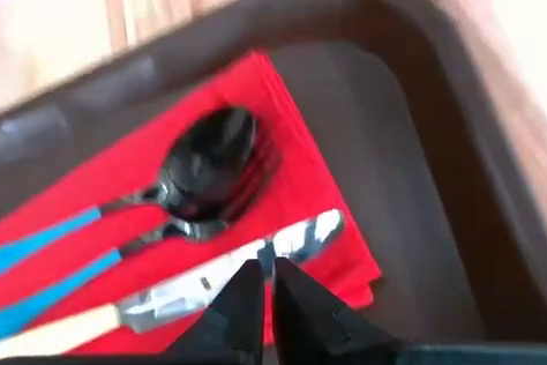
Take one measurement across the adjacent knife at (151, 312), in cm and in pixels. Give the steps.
Real size ≈ 1.7 cm
Opposite edges: (143, 290), (157, 326)
Apparent size = √((157 − 143)² + (326 − 290)²) = 39 px
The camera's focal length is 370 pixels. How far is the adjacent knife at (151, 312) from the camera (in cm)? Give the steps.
Distance = focal length × real size / apparent size = 370 × 1.7 / 39 = 16.1 cm
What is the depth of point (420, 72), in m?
0.147
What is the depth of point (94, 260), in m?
0.188
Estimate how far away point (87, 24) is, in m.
0.249
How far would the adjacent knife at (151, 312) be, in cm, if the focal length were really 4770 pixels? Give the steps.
Distance = focal length × real size / apparent size = 4770 × 1.7 / 39 = 207.9 cm
